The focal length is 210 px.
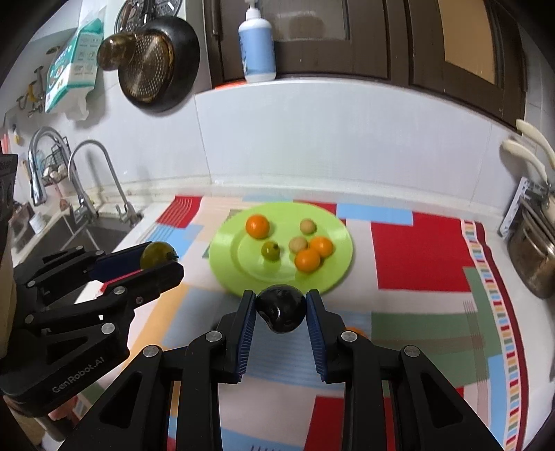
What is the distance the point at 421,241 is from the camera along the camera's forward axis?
32.1 cm

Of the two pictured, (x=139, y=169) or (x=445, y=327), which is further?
(x=139, y=169)

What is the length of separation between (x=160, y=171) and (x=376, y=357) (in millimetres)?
564

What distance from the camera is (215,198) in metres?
0.443

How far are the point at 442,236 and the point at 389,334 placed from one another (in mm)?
241

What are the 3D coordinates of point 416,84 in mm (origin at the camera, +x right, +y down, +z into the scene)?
(261, -297, 267)

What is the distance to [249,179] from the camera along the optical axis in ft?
1.406

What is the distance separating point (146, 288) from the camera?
10.2cm

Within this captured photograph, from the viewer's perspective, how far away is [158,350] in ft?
0.211

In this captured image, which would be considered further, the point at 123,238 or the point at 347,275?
the point at 123,238

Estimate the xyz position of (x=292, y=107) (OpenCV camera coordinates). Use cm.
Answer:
(2.0, -22.3, 31.4)

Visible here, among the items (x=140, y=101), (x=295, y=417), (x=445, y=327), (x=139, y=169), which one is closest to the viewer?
(x=295, y=417)

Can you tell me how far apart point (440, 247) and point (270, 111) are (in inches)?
15.29

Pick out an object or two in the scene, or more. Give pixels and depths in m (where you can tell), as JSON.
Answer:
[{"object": "patchwork mat", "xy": [416, 253], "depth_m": 0.304}, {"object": "green fruit", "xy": [156, 253], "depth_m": 0.124}, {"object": "glossy black fruit", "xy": [281, 310], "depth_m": 0.106}, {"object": "plate", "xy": [336, 260], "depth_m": 0.291}, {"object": "sink", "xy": [87, 235]}]

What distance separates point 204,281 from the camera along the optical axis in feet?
0.974

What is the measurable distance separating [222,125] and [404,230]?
39.7cm

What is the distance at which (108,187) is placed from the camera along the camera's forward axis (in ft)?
1.764

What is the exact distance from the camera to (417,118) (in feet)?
0.872
